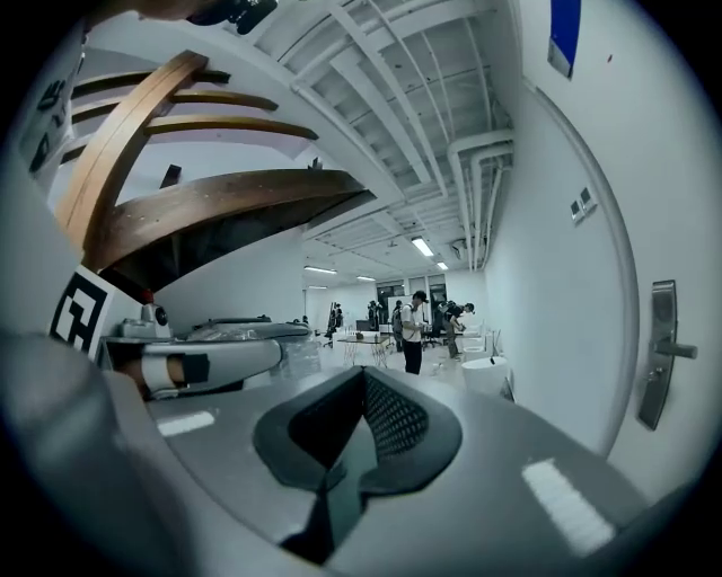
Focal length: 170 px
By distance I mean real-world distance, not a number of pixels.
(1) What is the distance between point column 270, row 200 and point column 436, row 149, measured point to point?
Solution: 148.8 cm
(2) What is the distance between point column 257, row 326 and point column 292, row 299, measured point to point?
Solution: 161.7 cm
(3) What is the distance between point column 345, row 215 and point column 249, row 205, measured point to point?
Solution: 154.8 cm
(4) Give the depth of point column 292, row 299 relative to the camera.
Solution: 219.4 cm
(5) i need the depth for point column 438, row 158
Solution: 136.5 cm
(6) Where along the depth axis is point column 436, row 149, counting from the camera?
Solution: 125.5 cm
